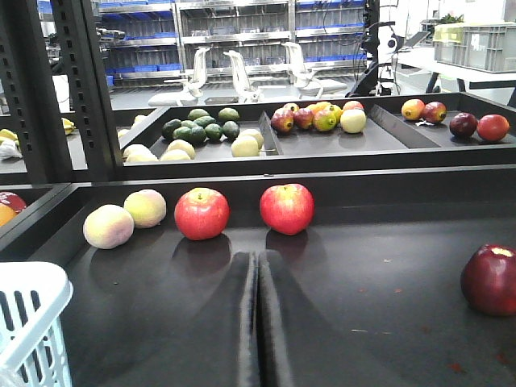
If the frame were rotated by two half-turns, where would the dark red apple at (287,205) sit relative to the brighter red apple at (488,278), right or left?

Left

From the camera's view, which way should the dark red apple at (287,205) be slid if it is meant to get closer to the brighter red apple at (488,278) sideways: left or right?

Right

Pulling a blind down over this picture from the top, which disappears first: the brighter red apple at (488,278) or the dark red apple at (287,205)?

The dark red apple

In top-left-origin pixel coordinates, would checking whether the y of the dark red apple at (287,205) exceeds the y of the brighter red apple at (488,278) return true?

No

